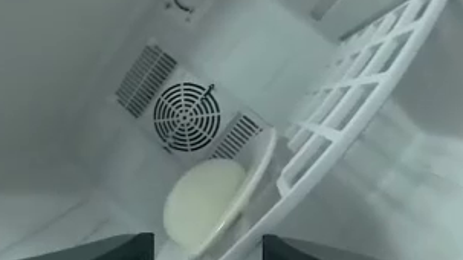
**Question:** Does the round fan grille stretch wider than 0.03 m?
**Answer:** yes

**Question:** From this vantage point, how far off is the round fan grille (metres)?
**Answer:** 0.274 m

